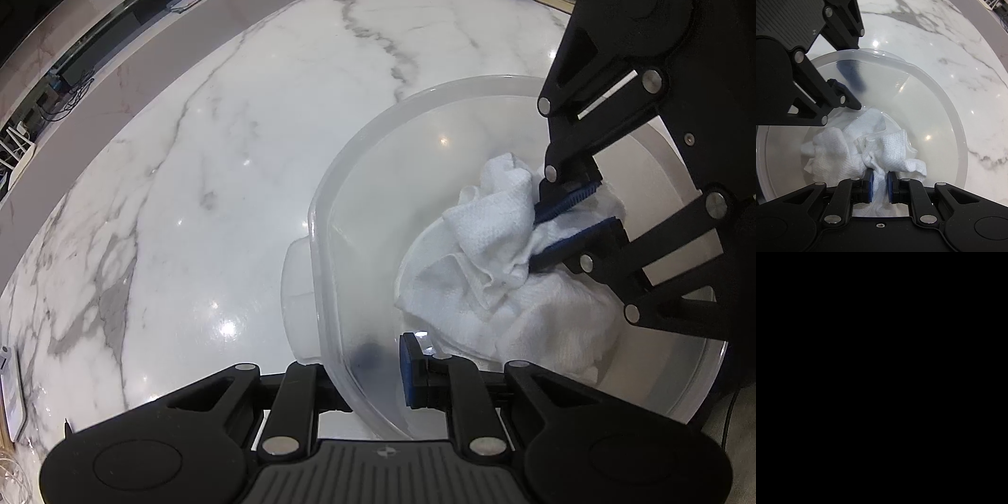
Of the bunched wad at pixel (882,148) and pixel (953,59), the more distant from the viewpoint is pixel (953,59).
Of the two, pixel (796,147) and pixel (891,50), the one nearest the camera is pixel (796,147).
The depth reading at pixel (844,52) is 4.2 inches.
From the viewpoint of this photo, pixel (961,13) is 13.5 inches away.
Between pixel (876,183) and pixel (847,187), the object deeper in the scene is pixel (876,183).
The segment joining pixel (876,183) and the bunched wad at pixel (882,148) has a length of 1.0 inches.
